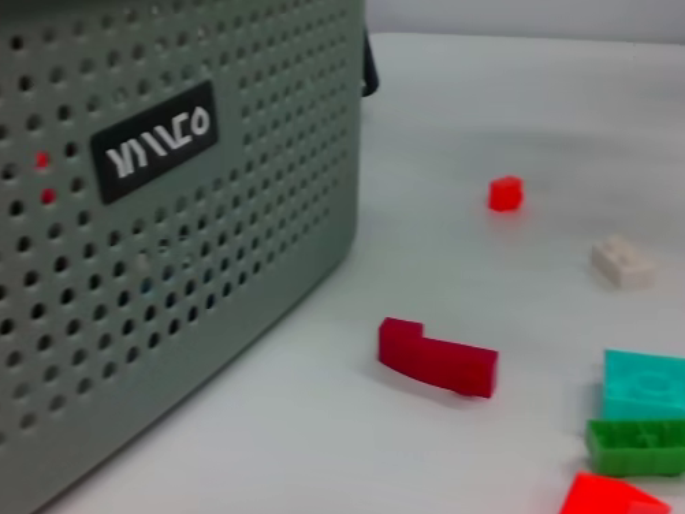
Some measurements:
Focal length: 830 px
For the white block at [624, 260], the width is 2.0 centimeters.
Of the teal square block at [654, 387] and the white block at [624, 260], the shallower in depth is the teal square block.
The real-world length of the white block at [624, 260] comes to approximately 3.3 centimeters.
